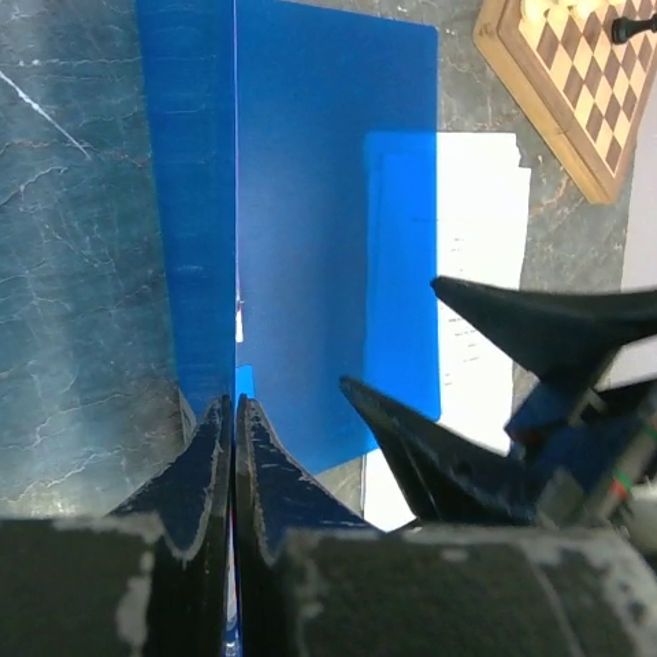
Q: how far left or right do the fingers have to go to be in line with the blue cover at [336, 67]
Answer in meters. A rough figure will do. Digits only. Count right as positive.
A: 0.07
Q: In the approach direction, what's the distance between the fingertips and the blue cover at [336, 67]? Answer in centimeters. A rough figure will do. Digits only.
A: 31
